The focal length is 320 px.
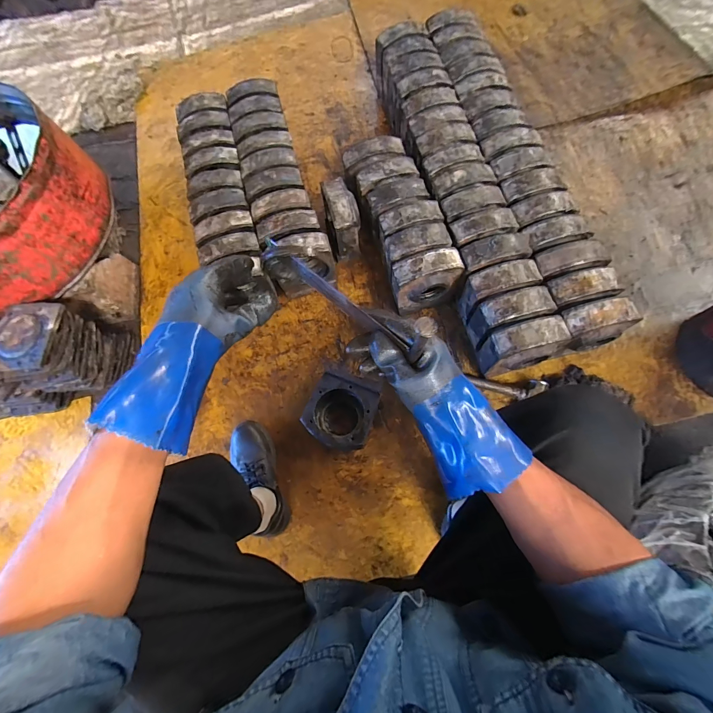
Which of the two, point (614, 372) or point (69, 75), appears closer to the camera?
point (614, 372)

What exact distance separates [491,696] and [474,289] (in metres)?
0.694

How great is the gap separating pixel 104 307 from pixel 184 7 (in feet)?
5.184

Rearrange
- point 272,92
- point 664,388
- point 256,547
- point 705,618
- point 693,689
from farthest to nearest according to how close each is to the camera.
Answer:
point 272,92 > point 664,388 > point 256,547 > point 705,618 > point 693,689

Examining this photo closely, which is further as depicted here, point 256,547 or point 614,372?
point 614,372

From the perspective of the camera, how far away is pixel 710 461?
0.634 metres

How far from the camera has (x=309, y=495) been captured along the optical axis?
0.813 m

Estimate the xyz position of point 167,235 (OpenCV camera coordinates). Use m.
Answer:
(-0.632, -0.404, 1.079)

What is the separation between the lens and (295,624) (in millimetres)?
386

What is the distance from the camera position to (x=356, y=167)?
913 millimetres

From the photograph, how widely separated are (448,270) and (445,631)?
67.0cm

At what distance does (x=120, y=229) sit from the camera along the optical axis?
1.105 m

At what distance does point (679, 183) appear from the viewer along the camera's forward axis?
1086 mm

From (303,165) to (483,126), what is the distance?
1.915ft

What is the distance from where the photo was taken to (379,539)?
2.525 feet

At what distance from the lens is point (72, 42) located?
1.472 meters

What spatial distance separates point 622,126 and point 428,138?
0.789 meters

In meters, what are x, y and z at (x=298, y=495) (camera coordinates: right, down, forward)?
(-0.146, 0.349, 0.813)

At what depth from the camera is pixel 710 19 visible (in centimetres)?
129.9

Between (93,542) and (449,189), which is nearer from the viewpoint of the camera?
(93,542)

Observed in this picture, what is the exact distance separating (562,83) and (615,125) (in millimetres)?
262

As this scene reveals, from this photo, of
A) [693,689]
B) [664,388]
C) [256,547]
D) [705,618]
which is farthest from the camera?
[664,388]

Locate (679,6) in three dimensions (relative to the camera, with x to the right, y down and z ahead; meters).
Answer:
(1.358, -1.471, 1.358)
